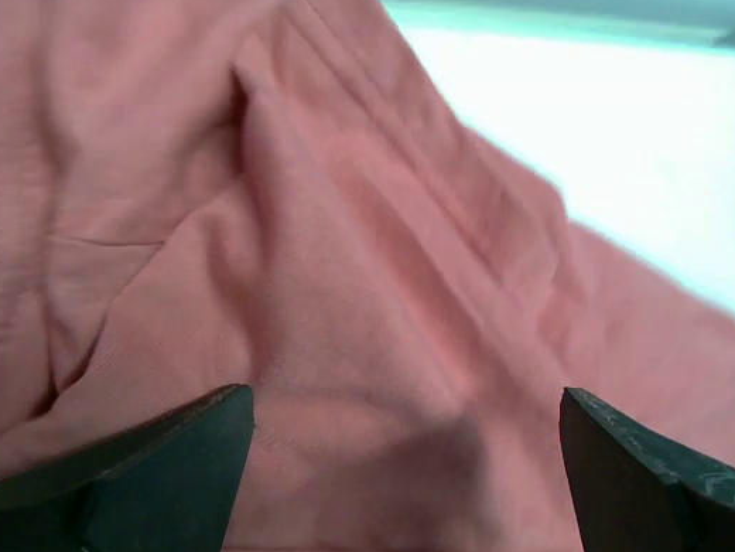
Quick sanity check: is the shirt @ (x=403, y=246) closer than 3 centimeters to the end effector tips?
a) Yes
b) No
b) No
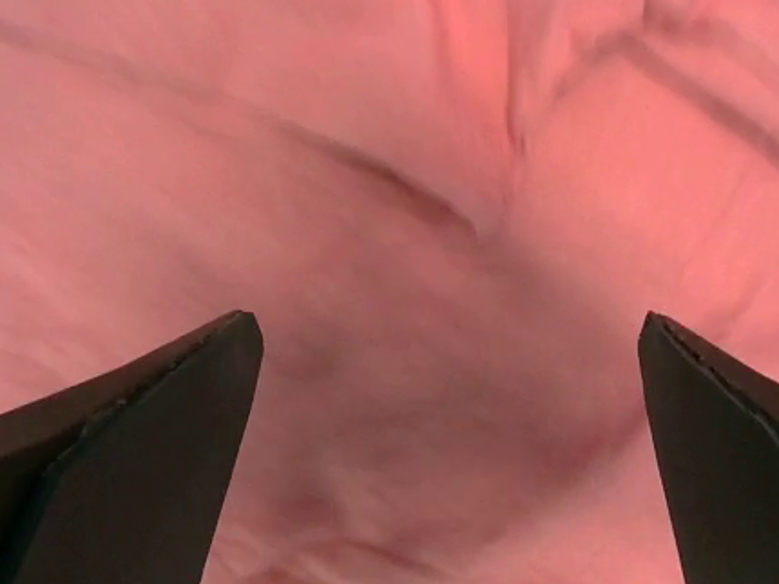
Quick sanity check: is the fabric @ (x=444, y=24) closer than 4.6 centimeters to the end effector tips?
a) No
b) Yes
a) No
